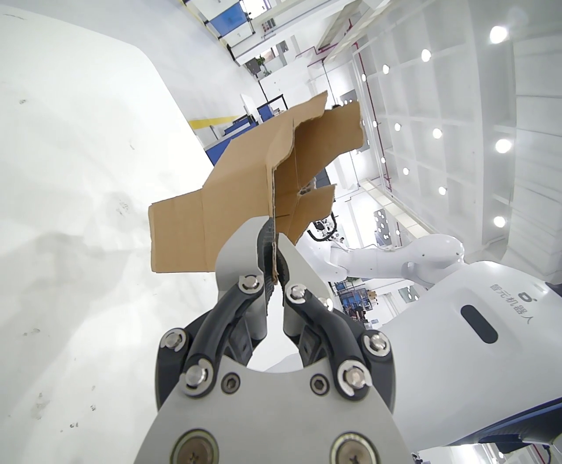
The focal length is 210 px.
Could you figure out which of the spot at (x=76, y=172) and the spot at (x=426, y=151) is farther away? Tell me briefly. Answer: The spot at (x=426, y=151) sits farther back.
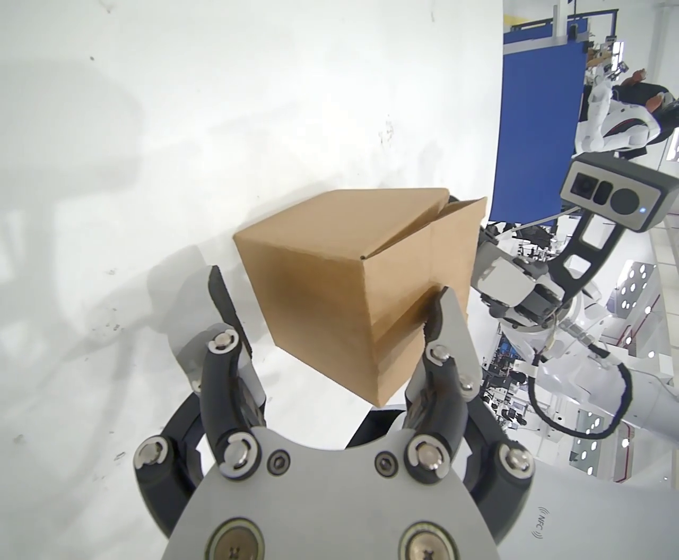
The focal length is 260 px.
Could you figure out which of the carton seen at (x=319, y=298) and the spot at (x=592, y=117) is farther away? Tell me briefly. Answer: The spot at (x=592, y=117) sits farther back.
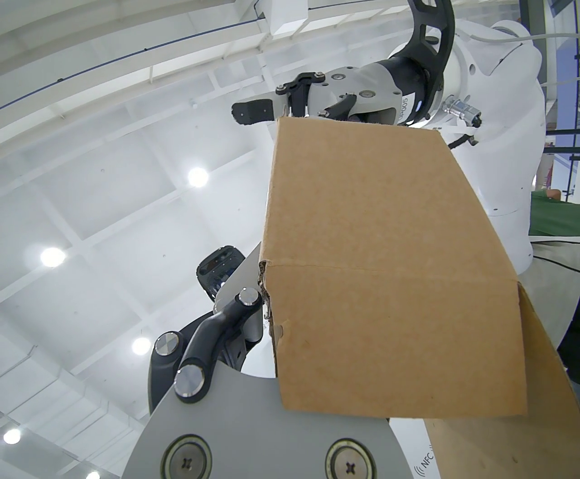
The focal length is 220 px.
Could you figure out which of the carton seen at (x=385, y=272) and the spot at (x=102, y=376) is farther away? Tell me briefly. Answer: The spot at (x=102, y=376) sits farther back.
